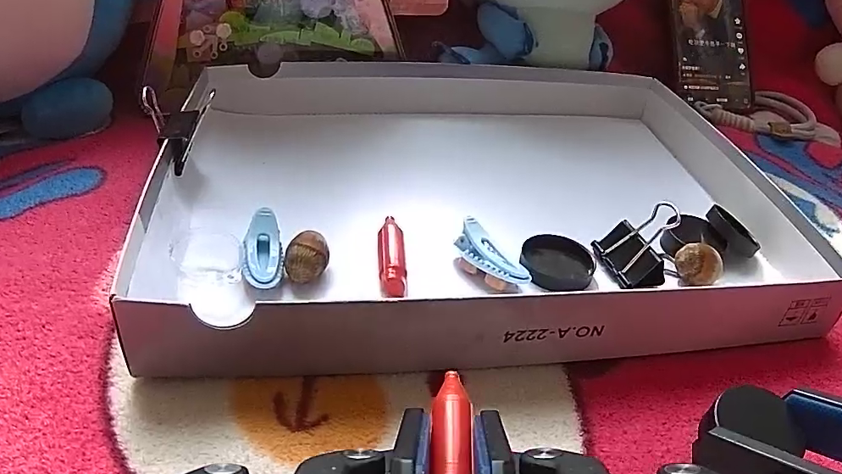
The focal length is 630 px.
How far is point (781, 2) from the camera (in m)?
0.505
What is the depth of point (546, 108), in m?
0.404
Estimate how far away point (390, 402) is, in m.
0.205
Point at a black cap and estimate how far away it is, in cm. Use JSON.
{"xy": [555, 260], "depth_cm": 27.7}
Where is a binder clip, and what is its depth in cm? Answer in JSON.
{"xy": [180, 133], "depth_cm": 26.7}
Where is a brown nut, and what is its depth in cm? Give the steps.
Position in the image: (304, 255)
Edges: (306, 231), (306, 284)
Size in the image = 284 - 231 = 53 px
Actual size: about 2.1 cm
Depth = focal length * actual size / size in the image = 630 * 2.1 / 53 = 25.0 cm
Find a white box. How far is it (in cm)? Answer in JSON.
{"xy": [484, 331], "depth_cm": 20.8}
